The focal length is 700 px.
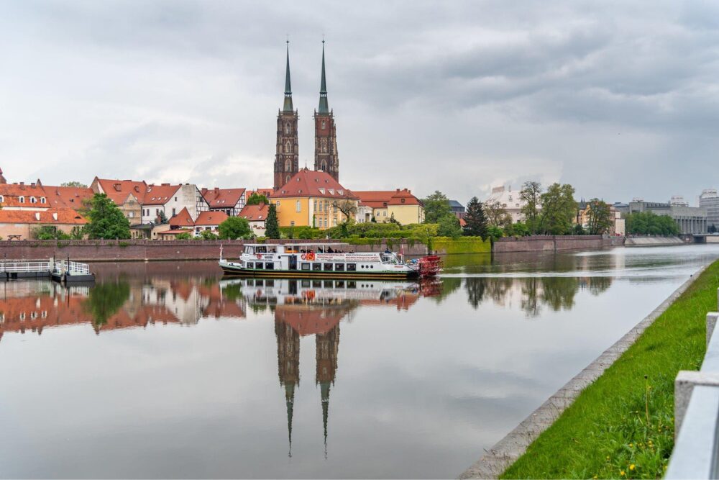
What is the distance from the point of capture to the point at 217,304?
4044 cm

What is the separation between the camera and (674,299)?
33281 millimetres

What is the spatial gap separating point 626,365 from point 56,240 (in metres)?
76.0

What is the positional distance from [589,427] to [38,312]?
32.8m

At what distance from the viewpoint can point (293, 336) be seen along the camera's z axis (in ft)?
92.0

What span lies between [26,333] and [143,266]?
4591 cm

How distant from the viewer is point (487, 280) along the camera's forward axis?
54.3 m

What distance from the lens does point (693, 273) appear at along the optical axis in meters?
56.5

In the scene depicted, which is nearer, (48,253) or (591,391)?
(591,391)

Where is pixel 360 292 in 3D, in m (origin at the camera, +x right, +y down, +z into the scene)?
(0.07, 3.53, 47.38)

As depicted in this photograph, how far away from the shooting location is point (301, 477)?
12.5 meters

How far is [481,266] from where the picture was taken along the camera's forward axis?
2906 inches

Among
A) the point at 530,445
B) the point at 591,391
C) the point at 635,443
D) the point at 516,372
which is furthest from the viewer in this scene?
the point at 516,372

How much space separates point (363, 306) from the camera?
1533 inches

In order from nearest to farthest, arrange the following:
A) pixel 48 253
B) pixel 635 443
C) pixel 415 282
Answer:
pixel 635 443 → pixel 415 282 → pixel 48 253

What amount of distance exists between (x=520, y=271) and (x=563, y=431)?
178 feet

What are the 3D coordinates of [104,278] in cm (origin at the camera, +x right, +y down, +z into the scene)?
(-2114, 322, 5841)

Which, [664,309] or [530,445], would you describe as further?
[664,309]

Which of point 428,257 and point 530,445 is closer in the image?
point 530,445

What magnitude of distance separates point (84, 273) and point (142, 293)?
1217cm

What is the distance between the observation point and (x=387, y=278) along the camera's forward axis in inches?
2272

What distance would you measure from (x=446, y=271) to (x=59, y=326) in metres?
40.2

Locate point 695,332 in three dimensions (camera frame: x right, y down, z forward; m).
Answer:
(7.27, 2.01, 15.23)
